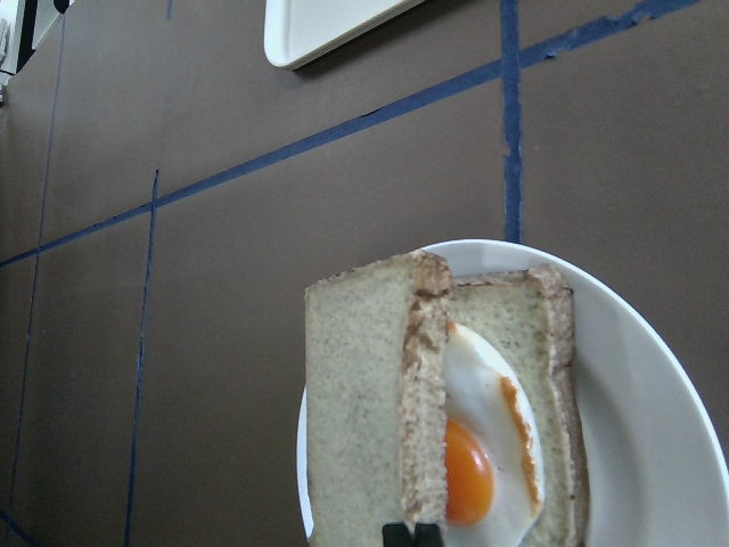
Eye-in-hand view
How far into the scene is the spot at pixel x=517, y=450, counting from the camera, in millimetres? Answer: About 197 mm from the camera.
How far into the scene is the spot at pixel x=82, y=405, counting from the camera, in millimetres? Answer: About 613 mm from the camera.
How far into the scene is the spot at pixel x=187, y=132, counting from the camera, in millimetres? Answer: About 508 mm from the camera.
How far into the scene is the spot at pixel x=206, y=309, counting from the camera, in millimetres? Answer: About 445 mm from the camera.
